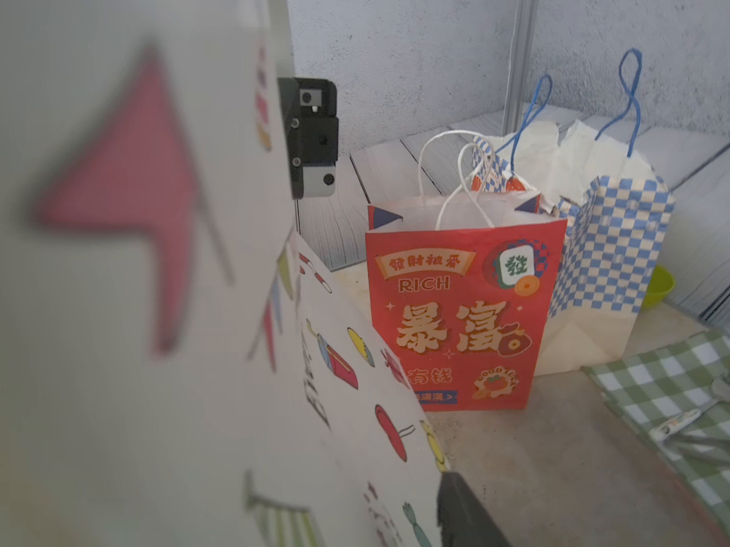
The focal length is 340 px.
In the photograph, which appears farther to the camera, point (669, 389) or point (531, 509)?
point (669, 389)

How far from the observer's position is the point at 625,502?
1.192 ft

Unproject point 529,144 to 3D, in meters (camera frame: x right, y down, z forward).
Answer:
(0.279, -0.203, 0.589)

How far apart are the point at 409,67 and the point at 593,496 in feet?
2.332

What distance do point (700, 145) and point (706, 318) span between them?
0.829 feet

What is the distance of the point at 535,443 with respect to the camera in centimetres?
42.3

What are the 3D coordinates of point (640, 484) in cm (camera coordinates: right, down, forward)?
(30.8, 22.0, 37.5)

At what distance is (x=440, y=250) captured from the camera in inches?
14.21

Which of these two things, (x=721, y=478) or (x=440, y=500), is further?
(x=721, y=478)

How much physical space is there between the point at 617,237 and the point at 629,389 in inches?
7.73

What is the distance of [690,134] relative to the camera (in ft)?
1.808

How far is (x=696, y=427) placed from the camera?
407 millimetres

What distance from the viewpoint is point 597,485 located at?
14.91 inches

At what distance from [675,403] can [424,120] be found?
629mm

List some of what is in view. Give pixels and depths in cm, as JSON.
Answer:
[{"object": "red bag", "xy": [456, 320], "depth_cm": 40.5}]

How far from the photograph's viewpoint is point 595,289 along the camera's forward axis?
455 millimetres

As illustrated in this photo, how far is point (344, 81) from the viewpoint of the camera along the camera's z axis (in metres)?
0.660

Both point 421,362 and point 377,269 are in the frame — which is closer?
point 377,269
